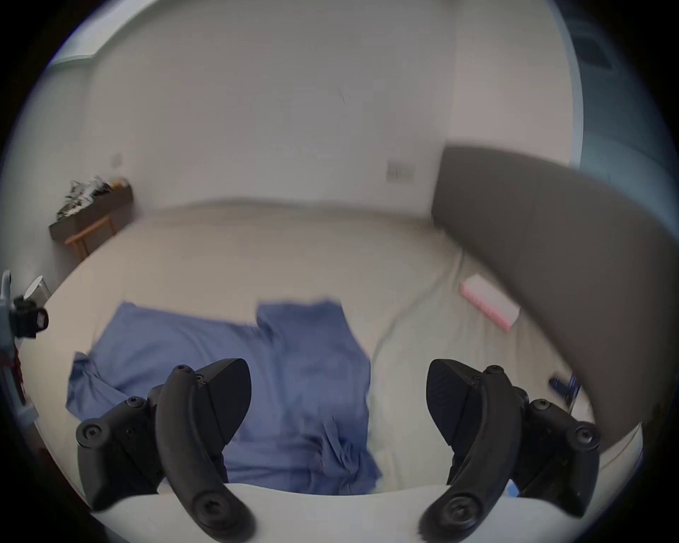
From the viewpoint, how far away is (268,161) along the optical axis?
100.2cm

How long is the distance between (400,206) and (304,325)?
1077mm

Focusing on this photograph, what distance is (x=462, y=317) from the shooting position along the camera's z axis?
0.47 metres

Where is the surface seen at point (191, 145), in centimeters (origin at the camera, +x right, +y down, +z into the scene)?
(-92.4, -78.8, 86.3)

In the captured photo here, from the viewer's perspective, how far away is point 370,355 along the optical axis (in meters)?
0.36

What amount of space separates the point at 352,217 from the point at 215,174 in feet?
2.96

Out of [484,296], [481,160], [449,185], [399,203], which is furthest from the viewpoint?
[399,203]

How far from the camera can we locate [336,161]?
1.04m

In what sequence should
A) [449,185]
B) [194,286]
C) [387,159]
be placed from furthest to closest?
[387,159] > [449,185] > [194,286]

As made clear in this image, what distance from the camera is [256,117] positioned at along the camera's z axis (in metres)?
0.85

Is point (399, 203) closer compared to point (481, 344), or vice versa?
point (481, 344)

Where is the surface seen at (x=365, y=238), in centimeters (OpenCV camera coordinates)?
(10.3, -13.5, 80.1)

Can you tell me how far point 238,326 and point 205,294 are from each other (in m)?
0.16

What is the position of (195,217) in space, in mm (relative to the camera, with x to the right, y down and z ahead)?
(-787, -296, 887)

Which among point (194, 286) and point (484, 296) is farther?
point (484, 296)

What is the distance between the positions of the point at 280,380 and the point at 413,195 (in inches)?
48.77

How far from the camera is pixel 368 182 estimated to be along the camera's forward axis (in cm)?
111.7

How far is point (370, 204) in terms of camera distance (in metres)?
1.19

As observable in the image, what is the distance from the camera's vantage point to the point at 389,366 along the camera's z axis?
34.6 centimetres

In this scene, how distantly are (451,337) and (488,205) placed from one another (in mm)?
637

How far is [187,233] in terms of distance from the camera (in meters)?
0.72

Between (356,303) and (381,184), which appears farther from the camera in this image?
(381,184)

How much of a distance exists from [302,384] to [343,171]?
1097 millimetres
